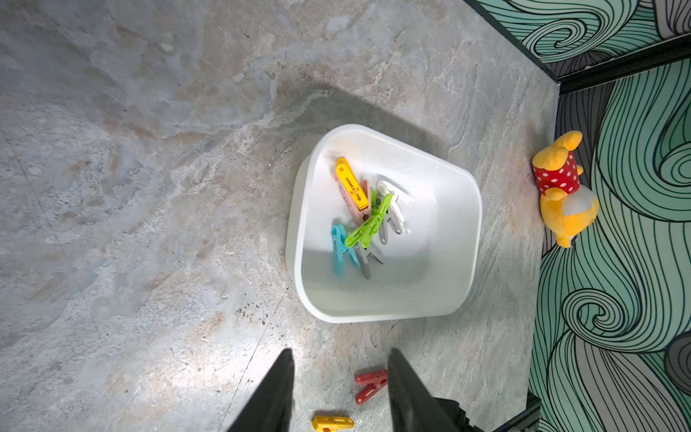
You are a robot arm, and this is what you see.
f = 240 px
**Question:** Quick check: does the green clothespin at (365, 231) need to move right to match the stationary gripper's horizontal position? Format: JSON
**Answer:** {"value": false}

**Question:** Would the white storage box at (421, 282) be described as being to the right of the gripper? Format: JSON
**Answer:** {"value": true}

